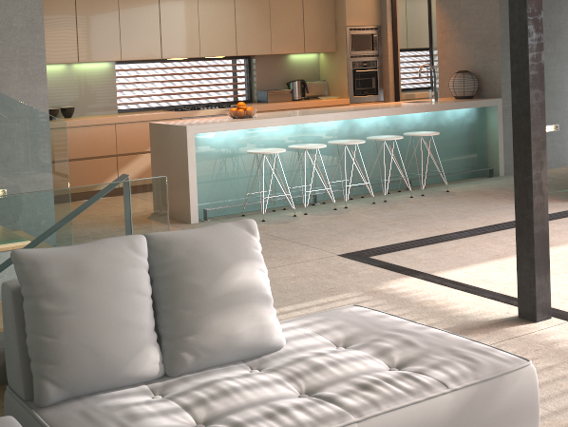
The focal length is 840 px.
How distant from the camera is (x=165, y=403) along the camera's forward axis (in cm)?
277

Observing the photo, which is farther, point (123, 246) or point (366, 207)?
point (366, 207)

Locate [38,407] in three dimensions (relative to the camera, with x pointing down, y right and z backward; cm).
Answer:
(62, -79, -277)

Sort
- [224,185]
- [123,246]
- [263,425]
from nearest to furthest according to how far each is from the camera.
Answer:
[263,425] → [123,246] → [224,185]

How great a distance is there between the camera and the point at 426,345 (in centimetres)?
320

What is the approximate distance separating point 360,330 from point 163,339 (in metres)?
0.83

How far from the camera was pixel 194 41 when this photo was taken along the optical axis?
1000 cm

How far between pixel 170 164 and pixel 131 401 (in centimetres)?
529

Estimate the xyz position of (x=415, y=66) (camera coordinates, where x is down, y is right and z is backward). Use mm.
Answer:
(-2238, 2004, -12776)

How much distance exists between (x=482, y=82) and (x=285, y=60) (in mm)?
2682

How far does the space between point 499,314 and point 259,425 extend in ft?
8.71

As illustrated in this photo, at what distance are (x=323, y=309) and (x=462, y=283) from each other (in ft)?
3.31

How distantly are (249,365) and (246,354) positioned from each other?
1.6 inches

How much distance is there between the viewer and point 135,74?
33.5ft

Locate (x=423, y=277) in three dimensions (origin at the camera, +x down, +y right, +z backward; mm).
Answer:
(405, 905, -5691)

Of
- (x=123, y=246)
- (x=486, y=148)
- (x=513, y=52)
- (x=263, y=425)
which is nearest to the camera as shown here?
(x=263, y=425)

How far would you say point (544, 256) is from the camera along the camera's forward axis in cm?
471

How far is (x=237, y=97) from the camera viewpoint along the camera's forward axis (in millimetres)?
11081

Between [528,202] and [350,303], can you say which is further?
[350,303]

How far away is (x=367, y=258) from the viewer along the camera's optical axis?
625 centimetres

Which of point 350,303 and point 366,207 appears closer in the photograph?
point 350,303

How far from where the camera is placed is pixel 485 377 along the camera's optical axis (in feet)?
9.60

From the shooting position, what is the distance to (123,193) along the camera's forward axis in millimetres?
3581
